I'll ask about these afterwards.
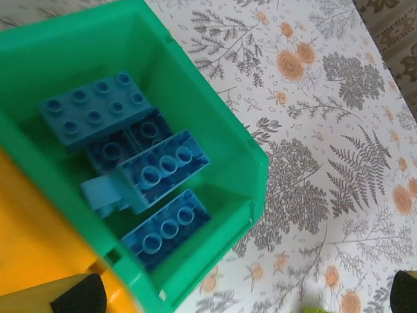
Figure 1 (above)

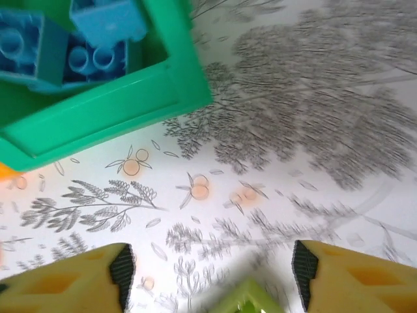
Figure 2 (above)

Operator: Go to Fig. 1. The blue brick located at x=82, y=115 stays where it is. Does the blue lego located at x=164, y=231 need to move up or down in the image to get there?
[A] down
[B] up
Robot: [B] up
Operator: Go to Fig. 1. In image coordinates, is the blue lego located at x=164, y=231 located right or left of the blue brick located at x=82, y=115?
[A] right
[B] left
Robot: [A] right
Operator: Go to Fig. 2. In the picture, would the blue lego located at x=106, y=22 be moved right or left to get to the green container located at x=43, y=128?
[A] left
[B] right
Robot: [A] left
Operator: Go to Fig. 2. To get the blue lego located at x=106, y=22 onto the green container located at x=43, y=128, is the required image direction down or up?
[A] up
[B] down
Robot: [B] down
